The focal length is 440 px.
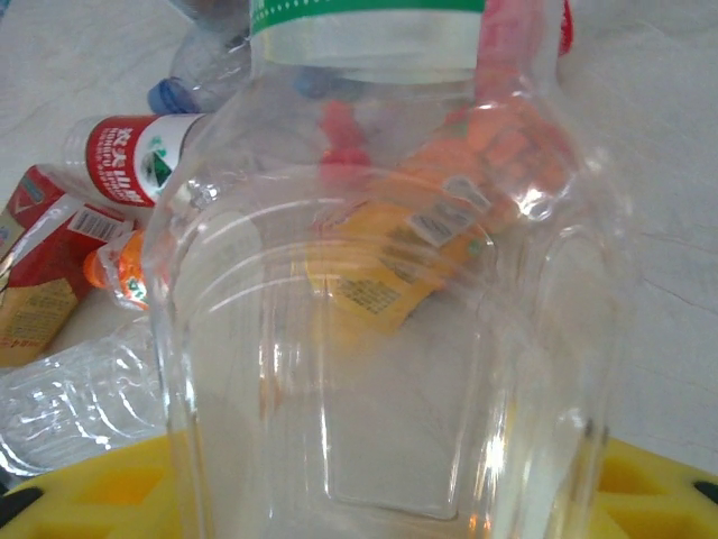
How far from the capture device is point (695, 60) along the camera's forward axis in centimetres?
20.9

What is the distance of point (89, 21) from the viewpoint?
45.3 centimetres

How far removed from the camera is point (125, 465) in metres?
0.069

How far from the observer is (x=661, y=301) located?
190 mm

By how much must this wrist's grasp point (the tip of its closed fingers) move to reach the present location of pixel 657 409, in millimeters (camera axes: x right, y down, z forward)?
(125, 22, 88)

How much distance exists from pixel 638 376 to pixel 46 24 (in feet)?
2.113

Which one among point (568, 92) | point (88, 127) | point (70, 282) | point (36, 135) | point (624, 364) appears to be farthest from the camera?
point (36, 135)

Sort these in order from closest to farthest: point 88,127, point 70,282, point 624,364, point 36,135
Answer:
point 624,364 → point 88,127 → point 70,282 → point 36,135

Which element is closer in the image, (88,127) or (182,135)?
(182,135)

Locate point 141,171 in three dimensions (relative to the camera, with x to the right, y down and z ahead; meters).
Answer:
(-0.128, -0.060, 0.265)

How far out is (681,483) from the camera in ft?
0.202

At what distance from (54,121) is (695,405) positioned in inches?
21.35

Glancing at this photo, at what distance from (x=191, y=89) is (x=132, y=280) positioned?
0.143 m

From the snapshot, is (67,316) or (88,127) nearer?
(88,127)

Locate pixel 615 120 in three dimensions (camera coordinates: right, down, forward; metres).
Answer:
(0.130, -0.075, 0.217)

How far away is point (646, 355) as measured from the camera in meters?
0.187

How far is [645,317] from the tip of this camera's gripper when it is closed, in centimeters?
16.1

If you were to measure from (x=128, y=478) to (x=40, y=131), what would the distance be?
0.494 meters

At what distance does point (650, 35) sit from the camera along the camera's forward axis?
0.220 m

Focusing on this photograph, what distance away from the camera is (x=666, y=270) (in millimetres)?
192

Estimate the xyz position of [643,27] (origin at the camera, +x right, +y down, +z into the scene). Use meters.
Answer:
(0.148, -0.124, 0.223)

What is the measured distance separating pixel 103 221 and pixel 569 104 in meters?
0.305

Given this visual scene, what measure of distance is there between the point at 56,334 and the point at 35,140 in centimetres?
22.5

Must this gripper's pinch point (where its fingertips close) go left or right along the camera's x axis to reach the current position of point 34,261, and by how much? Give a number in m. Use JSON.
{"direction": "left", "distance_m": 0.216}

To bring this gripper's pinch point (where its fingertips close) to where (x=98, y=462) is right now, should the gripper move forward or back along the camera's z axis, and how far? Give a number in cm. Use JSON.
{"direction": "back", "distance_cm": 2.3}

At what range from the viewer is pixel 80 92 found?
42.6 cm
